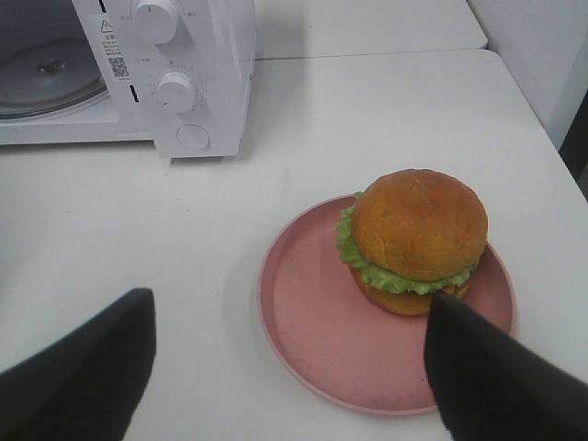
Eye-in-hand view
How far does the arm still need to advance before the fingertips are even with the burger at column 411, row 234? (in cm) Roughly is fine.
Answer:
~20 cm.
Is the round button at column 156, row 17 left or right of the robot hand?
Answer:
Left.
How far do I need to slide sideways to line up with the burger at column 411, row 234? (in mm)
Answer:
89 mm right.
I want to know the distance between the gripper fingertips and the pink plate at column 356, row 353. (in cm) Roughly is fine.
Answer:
~27 cm.
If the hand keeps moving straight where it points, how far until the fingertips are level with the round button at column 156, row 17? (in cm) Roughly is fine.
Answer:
~32 cm.
